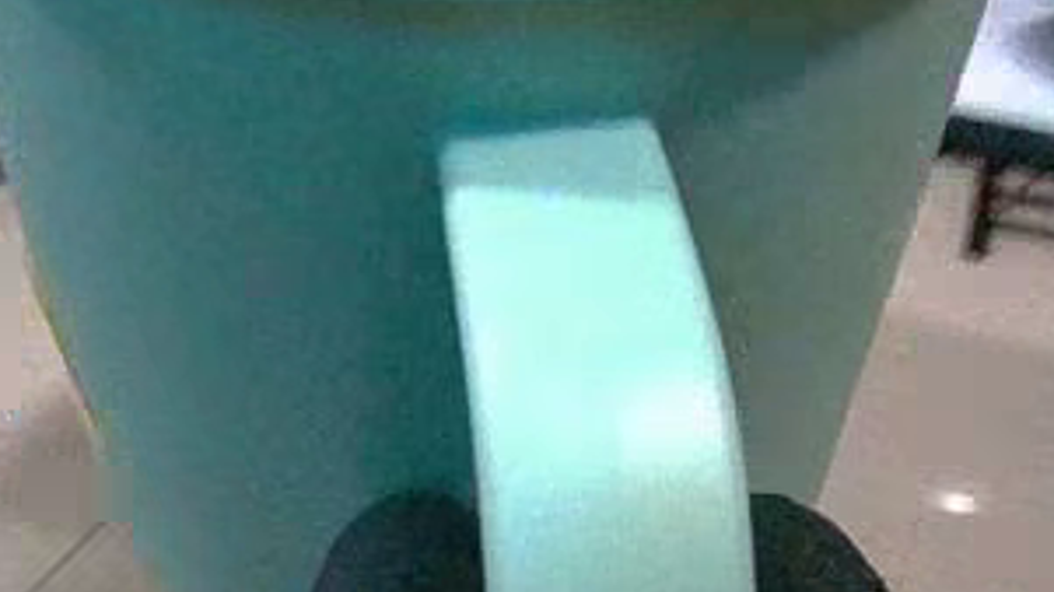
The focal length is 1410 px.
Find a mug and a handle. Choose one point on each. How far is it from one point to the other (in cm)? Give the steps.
Mug: pixel (463, 8), depth ~ 7.1 cm
Handle: pixel (614, 499), depth ~ 6.4 cm
Gap across the image ~ 2.5 cm
Depth gap = 7.1 - 6.4 = 0.7 cm
Straight-line distance = sqrt(gap across the image**2 + depth gap**2) = sqrt(2.5**2 + 0.7**2) = 2.6 cm
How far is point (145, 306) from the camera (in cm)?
10.0
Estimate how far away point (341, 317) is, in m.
0.089
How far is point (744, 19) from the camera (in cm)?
7.4
